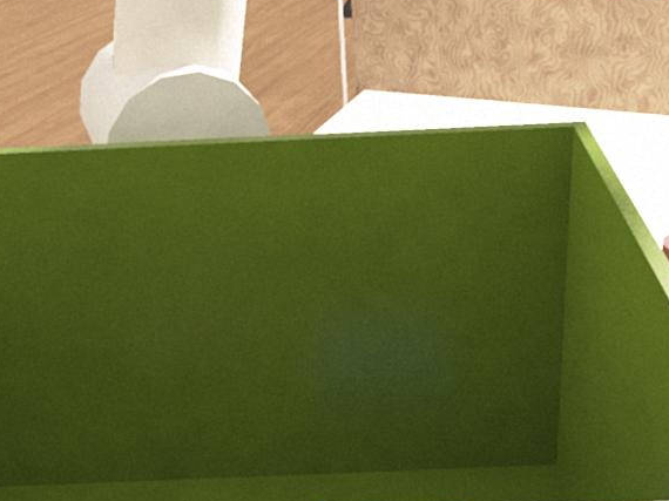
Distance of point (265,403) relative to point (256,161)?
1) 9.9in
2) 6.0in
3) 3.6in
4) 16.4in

2) 6.0in

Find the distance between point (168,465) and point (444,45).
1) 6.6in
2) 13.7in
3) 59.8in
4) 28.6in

4) 28.6in

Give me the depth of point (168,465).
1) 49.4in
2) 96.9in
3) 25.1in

3) 25.1in

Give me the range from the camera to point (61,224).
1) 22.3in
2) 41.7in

1) 22.3in

